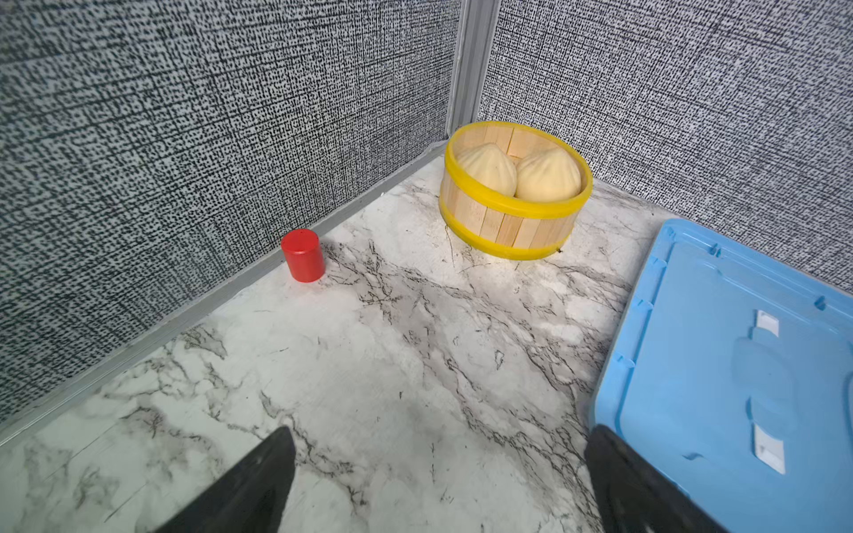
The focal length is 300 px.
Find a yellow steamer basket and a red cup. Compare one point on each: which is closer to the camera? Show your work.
Yellow steamer basket: pixel (513, 228), depth: about 29.4 cm
Red cup: pixel (300, 243), depth: about 24.9 cm
Comparison: 24.9 < 29.4
Answer: red cup
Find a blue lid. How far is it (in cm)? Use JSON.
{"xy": [724, 393], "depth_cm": 24.6}
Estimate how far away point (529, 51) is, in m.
0.457
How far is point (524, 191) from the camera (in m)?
0.322
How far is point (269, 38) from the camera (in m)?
0.252
